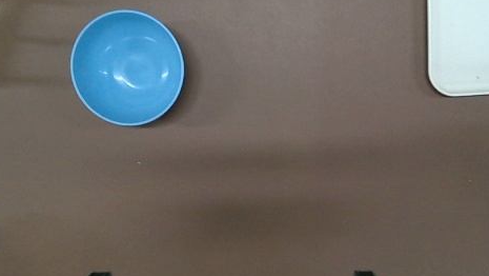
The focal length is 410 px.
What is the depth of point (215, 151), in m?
0.54
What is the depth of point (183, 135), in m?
0.54
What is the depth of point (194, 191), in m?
0.55
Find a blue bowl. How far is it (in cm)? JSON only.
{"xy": [126, 67], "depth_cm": 51.4}
